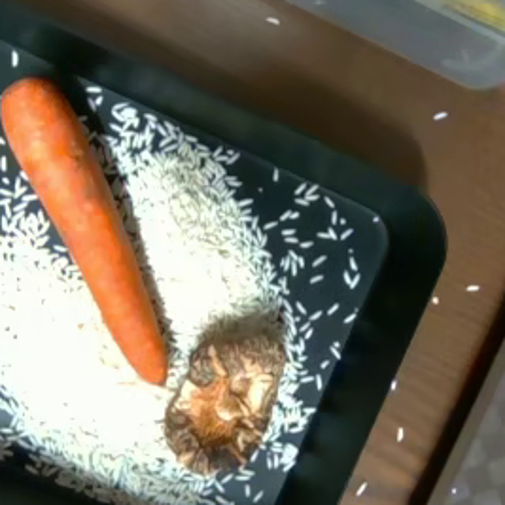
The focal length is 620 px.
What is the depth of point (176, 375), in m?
0.269
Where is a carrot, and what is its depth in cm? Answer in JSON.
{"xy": [42, 125], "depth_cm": 23.8}
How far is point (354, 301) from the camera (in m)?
0.279
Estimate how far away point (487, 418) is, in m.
0.283
